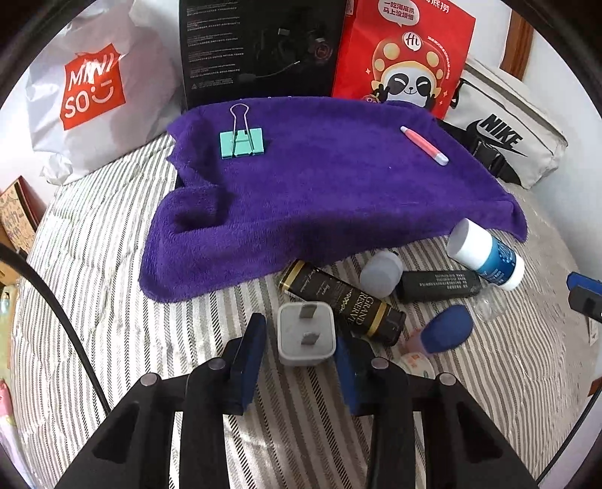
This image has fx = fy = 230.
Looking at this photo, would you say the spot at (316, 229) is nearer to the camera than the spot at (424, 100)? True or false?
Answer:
true
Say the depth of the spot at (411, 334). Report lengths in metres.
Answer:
0.128 m
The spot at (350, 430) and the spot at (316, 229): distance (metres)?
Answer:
0.112 m
